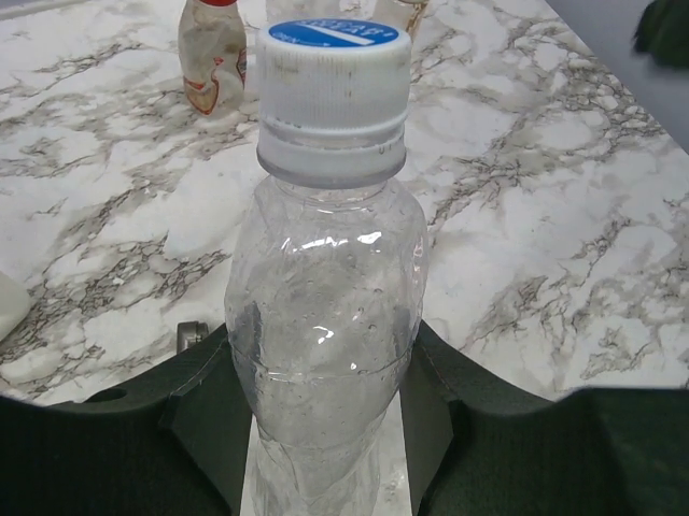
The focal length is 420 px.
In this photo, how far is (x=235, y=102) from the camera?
0.423m

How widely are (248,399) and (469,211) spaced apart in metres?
0.369

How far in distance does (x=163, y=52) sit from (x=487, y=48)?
1.265 ft

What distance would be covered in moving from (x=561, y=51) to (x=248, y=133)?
437 millimetres

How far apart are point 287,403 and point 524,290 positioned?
1.200 feet

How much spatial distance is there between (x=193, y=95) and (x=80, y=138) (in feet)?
0.364

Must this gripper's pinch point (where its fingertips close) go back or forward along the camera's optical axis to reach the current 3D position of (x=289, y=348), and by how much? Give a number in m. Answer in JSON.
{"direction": "back", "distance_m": 0.055}

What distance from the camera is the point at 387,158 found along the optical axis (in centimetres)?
8.3

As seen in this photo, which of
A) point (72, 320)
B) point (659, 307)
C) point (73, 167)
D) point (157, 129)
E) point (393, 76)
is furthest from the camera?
point (659, 307)

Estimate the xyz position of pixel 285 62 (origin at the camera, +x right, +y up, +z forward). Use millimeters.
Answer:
(-10, 34, 71)

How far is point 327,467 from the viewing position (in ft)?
0.381

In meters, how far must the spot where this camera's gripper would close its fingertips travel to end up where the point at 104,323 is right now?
0.262

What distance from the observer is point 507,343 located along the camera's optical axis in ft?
1.280

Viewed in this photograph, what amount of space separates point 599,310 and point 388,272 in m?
0.412

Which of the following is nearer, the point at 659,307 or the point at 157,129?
the point at 157,129

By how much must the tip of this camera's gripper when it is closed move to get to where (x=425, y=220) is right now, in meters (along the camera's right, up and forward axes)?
(0.084, 0.061, 0.272)

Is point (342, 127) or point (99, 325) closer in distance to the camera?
point (342, 127)

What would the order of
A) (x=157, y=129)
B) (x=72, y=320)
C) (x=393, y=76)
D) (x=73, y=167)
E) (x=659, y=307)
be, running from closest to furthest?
(x=393, y=76), (x=72, y=320), (x=73, y=167), (x=157, y=129), (x=659, y=307)

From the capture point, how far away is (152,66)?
0.427 meters

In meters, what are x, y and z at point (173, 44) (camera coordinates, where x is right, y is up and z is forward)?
(-0.184, 0.232, 0.442)

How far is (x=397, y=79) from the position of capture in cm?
7.5

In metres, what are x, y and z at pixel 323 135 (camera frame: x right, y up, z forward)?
(-0.004, 0.023, 0.076)

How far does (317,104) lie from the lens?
7.3 cm

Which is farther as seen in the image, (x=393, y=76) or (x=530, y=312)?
(x=530, y=312)

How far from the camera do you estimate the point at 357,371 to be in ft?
0.321

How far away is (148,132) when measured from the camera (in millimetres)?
399

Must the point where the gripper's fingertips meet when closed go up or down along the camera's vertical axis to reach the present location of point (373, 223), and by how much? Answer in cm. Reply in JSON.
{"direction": "up", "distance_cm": 2.7}
